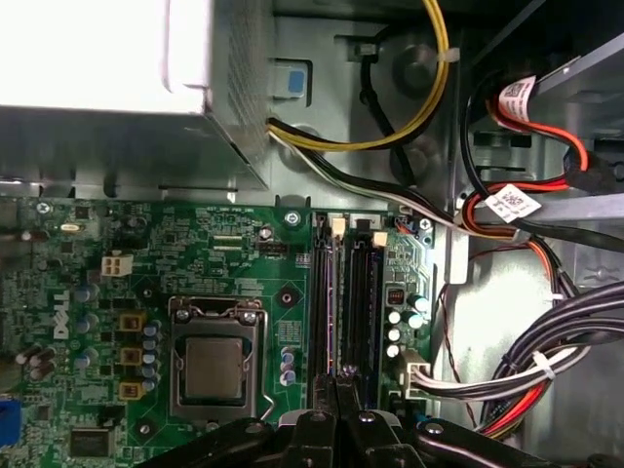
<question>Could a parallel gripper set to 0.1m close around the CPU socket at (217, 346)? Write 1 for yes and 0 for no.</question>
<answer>1</answer>
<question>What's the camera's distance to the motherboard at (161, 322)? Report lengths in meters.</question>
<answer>0.21m</answer>
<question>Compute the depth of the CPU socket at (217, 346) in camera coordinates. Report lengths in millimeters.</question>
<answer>205mm</answer>
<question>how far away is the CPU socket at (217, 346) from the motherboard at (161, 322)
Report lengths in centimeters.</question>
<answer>3cm</answer>
